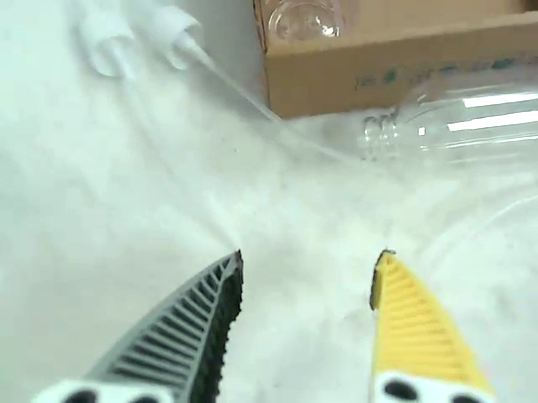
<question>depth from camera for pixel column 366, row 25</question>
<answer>Approx. 20.1 cm.</answer>
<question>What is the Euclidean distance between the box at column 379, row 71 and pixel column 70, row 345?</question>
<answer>Approx. 18.1 cm.</answer>
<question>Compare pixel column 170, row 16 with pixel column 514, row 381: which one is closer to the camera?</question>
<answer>Pixel column 514, row 381.</answer>
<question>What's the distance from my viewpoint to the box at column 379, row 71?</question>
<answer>Approx. 15.9 cm.</answer>
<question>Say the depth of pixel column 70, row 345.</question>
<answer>Approx. 17.2 cm.</answer>
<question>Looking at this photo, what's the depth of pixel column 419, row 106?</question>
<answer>Approx. 18.6 cm.</answer>
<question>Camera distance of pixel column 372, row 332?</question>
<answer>Approx. 16.3 cm.</answer>
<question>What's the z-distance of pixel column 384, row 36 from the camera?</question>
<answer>Approx. 14.0 cm.</answer>
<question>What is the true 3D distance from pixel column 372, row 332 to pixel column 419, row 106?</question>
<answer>Approx. 10.9 cm.</answer>
